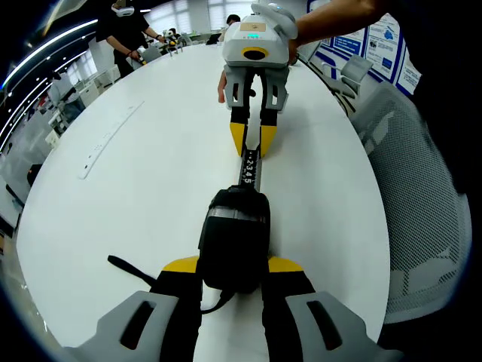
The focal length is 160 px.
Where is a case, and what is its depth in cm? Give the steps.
Pixel: (234, 237)
Endpoints: (200, 235), (269, 241)
Apparent span = √((269 − 200)² + (241 − 235)²) = 69 px
Physical span ≈ 4.1 cm
Depth = focal length × physical span ÷ apparent span = 160 × 4.1 ÷ 69 = 9.5 cm
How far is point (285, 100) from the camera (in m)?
0.190
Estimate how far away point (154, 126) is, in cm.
30.8
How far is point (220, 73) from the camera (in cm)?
48.3
